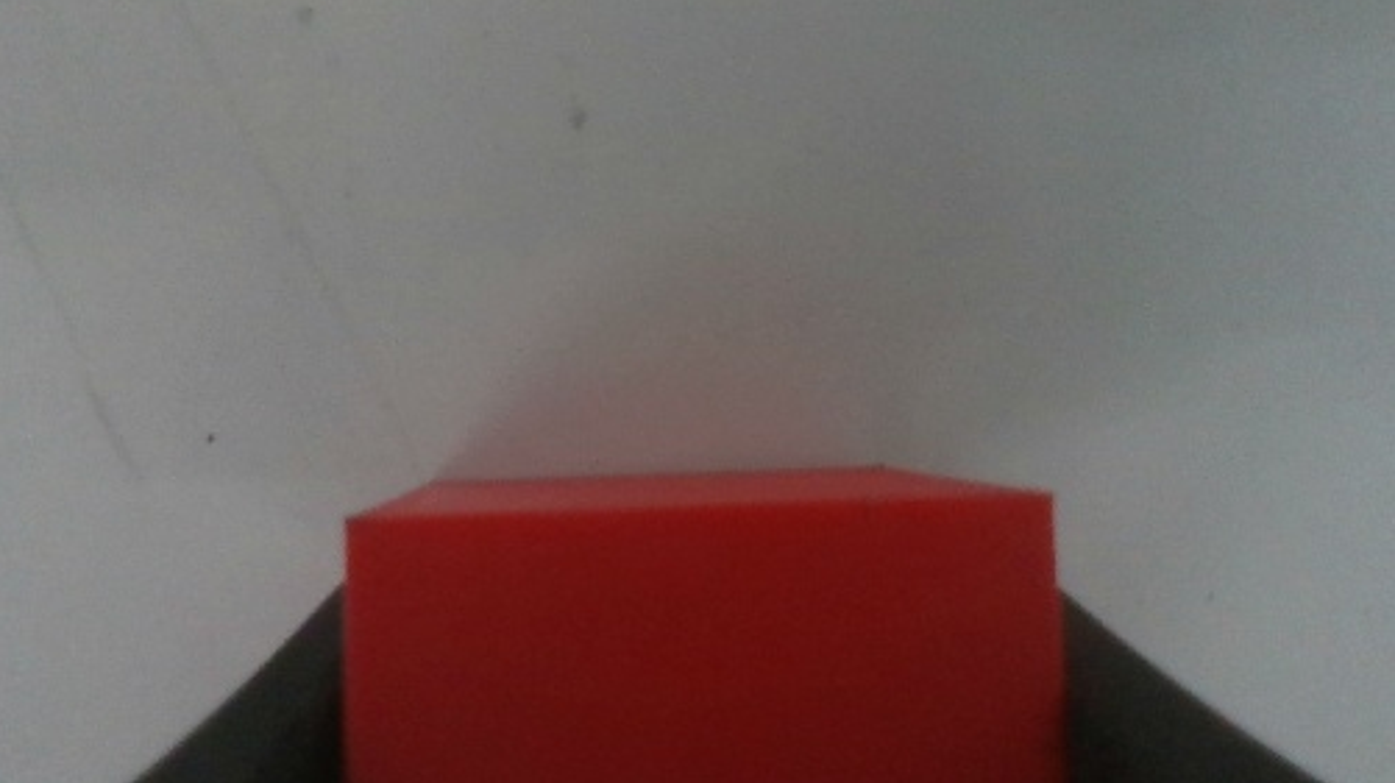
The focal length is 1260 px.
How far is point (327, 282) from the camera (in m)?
0.132
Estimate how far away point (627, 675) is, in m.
0.088
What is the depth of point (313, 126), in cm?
13.1
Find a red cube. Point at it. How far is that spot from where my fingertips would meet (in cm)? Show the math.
Where the fingertips would meet: at (696, 666), depth ≈ 11.9 cm
Red cube: at (689, 664), depth ≈ 8.8 cm
Forward = object depth − fingertip depth = 8.8 − 11.9 = -3.1 cm
Right of the fingertips ≈ -0.1 cm
Down from the fingertips ≈ -0.8 cm
Total distance = √(forward² + right² + down²) = √((-3.1)² + (-0.1)² + (-0.8)²) = 3.2 cm
